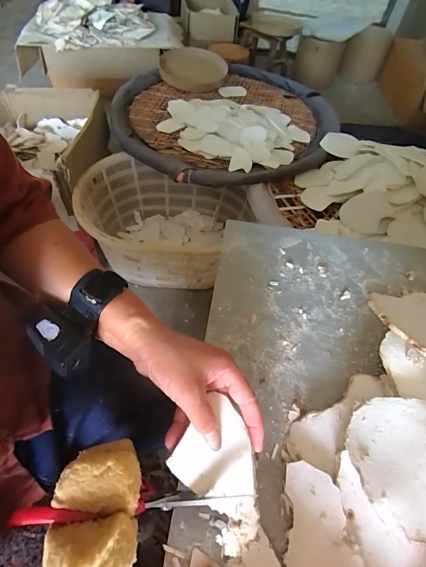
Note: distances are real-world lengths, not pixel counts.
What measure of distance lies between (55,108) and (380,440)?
5.093 ft

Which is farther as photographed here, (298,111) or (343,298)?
(298,111)

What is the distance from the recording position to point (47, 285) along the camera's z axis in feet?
1.021

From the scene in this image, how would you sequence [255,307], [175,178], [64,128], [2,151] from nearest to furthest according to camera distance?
[2,151]
[255,307]
[175,178]
[64,128]

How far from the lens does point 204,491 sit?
28.4cm

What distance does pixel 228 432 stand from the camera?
0.305 m

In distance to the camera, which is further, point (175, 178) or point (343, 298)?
point (175, 178)

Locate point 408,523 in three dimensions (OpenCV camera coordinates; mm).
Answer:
(154, 187, 276)

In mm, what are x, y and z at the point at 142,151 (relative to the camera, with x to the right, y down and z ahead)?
(-237, -448, 1054)

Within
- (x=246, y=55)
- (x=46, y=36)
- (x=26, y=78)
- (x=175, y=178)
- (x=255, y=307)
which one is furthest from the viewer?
(x=246, y=55)

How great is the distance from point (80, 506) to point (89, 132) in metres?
1.356

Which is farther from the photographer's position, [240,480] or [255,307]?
[255,307]

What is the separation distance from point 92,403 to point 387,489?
30.5cm

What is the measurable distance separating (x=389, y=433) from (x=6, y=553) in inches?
12.31

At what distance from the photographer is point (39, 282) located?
0.312m

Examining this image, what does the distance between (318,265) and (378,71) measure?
2.430 meters

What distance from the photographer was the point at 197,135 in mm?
1138

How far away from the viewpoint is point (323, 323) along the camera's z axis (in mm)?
434

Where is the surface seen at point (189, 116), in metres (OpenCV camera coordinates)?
(-0.092, -0.660, 1.226)

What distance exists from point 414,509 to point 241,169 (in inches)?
35.64

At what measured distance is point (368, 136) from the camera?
1.185 metres

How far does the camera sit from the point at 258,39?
231.5cm

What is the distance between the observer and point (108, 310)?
29.6 centimetres
